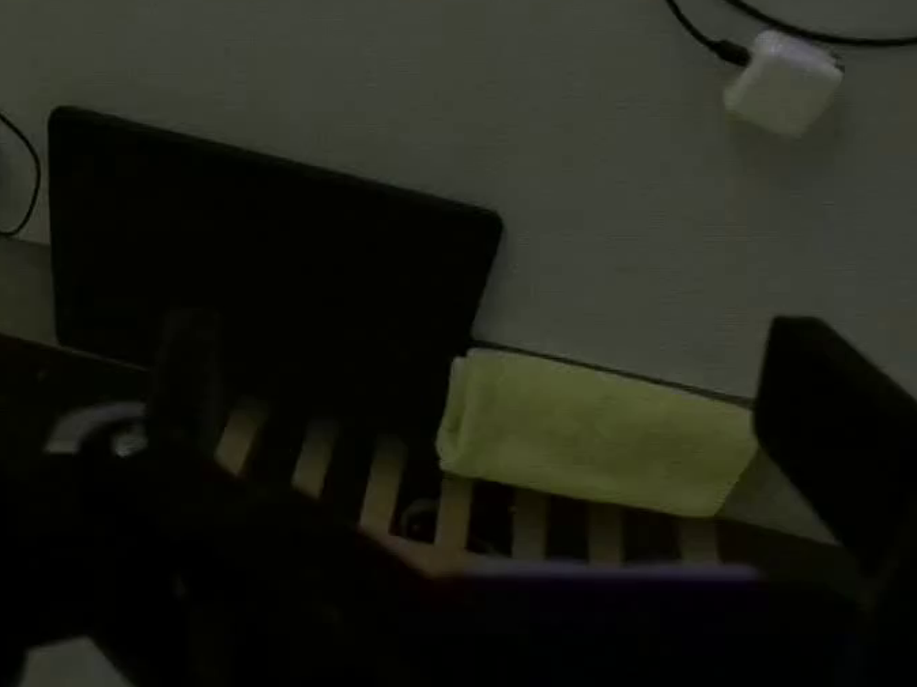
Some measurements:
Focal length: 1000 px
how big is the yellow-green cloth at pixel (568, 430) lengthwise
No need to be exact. I'd guess 21 cm.
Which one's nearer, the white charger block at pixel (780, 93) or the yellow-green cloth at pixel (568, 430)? Should be the white charger block.
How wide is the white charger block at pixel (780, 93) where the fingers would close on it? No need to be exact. I'd say 5 cm.
